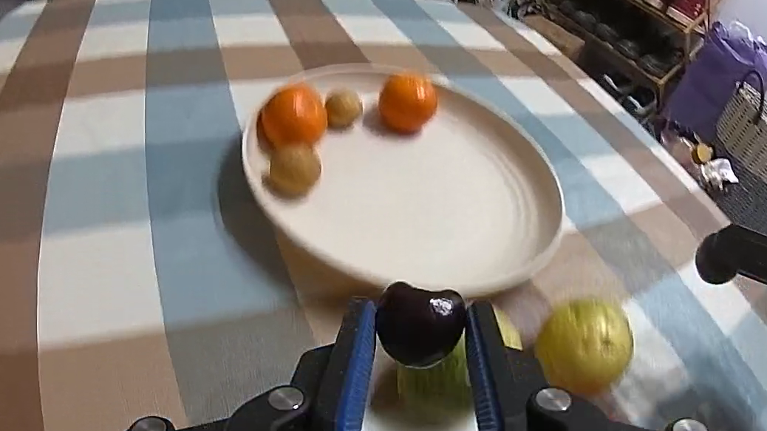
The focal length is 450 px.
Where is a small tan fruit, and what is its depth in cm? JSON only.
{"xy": [293, 169], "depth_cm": 26.8}
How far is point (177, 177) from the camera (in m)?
0.27
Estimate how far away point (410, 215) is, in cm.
30.3
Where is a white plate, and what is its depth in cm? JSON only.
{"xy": [458, 206], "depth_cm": 32.3}
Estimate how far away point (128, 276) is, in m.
0.21
